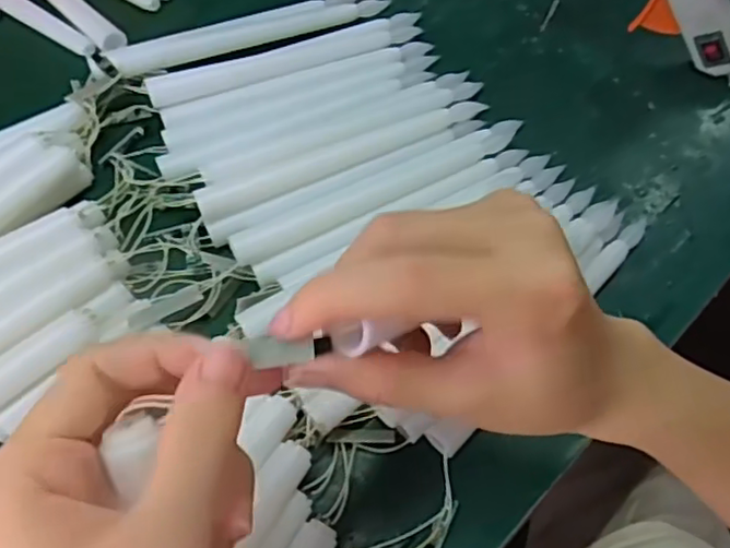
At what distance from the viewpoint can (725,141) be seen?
0.393 meters

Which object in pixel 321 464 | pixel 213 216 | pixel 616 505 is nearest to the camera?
pixel 321 464

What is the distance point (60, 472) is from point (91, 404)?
0.019 metres

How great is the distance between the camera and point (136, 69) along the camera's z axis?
42.3cm

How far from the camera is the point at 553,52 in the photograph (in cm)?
43.4

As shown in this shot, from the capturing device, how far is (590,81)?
42.3 centimetres

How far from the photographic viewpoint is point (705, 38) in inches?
15.36

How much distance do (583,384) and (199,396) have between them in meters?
0.110

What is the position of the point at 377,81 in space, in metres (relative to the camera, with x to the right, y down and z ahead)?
(0.008, -0.118, 0.421)

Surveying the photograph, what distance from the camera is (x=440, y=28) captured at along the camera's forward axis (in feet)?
1.465

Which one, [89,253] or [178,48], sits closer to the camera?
[89,253]

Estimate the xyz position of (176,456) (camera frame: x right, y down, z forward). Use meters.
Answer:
(-0.046, 0.046, 0.176)

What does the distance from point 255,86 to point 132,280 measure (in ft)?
0.454

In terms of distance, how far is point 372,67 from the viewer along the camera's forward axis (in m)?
0.425

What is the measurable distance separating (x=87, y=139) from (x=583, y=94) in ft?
0.969

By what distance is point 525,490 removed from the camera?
31.3cm

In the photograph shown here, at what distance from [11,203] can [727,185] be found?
0.387 metres

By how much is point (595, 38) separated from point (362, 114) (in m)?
0.162

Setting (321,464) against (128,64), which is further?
(128,64)

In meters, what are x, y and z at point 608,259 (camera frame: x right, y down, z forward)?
(0.131, -0.008, 0.358)

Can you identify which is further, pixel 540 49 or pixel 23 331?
pixel 540 49

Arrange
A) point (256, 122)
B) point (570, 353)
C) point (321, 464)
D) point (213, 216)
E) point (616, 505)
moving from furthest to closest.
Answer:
point (616, 505) > point (256, 122) > point (213, 216) > point (321, 464) > point (570, 353)

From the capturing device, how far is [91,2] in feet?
1.527
